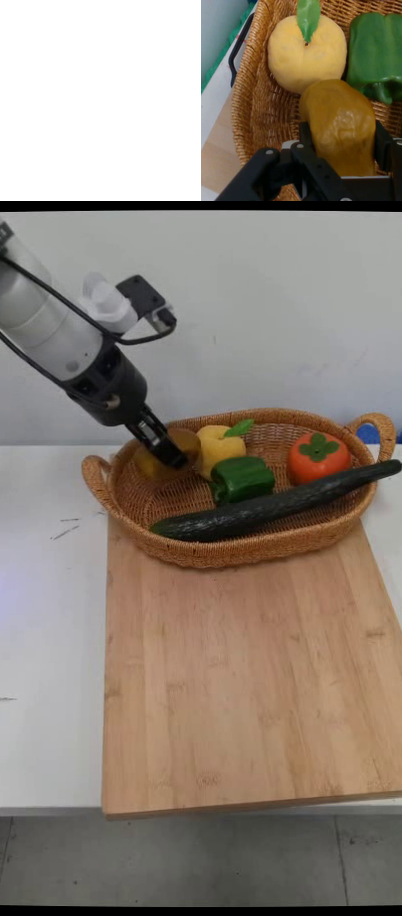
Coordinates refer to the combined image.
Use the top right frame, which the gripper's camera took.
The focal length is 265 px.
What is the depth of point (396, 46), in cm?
24.9
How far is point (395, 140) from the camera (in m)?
0.150
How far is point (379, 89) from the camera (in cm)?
26.1
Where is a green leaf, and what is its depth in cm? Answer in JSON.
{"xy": [308, 20], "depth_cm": 25.3}
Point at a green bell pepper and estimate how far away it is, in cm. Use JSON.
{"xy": [382, 51], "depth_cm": 24.9}
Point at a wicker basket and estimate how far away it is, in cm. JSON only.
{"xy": [254, 110], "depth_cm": 27.2}
